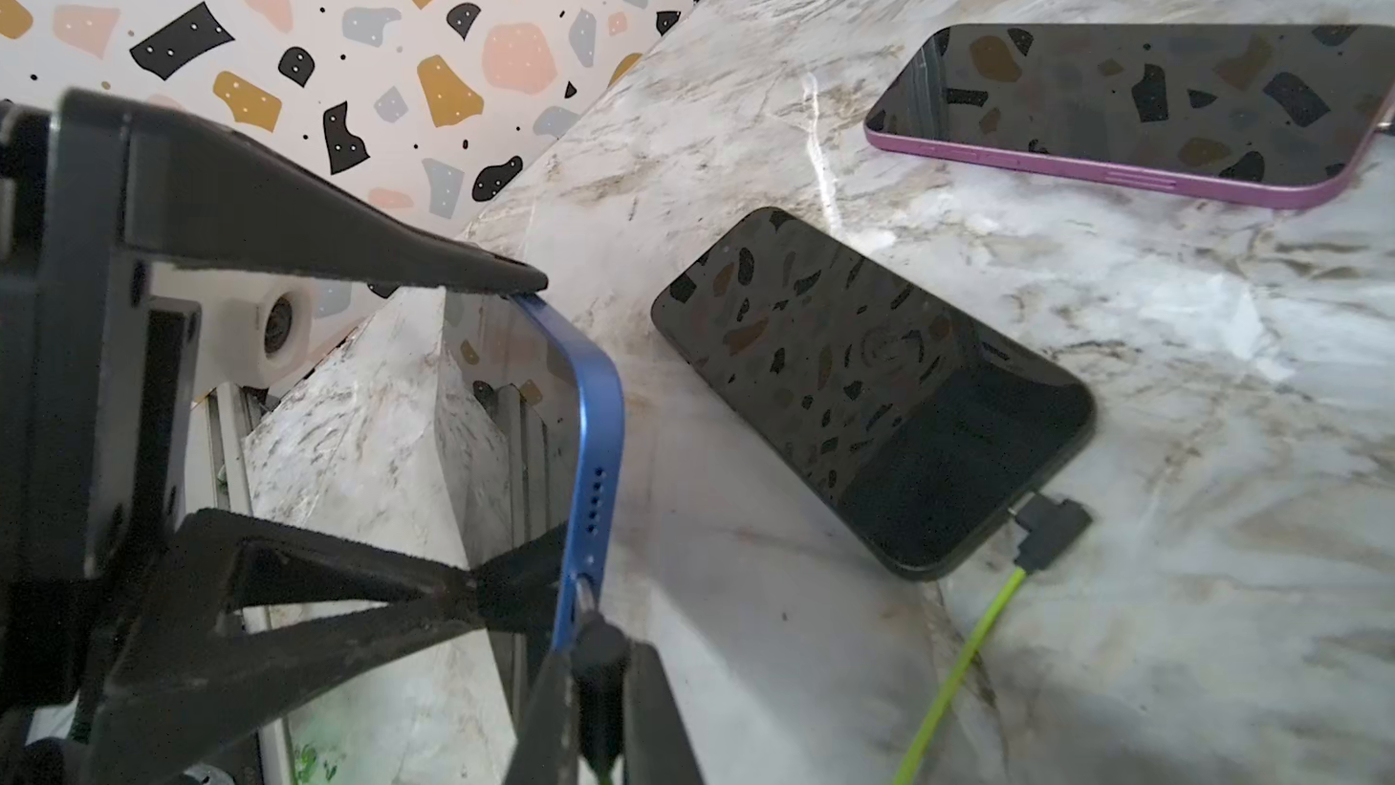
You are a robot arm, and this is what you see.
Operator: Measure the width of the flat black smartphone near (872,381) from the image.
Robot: 7.0 centimetres.
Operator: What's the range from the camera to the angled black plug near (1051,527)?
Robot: 15.8 centimetres.
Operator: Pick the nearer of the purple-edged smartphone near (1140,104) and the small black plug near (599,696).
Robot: The small black plug.
